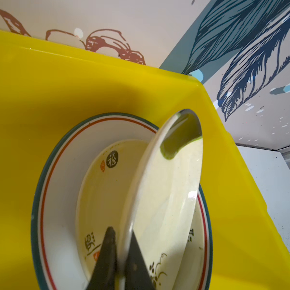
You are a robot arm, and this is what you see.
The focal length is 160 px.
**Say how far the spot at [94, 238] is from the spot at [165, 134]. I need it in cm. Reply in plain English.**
Close to 9.7 centimeters.

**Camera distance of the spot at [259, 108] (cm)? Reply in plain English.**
Its depth is about 36.6 centimeters.

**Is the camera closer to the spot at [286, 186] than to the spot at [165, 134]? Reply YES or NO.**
NO

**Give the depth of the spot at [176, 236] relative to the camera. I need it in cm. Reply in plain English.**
It's 17.4 centimeters away.

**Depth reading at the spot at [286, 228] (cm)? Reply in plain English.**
43.2 centimeters.

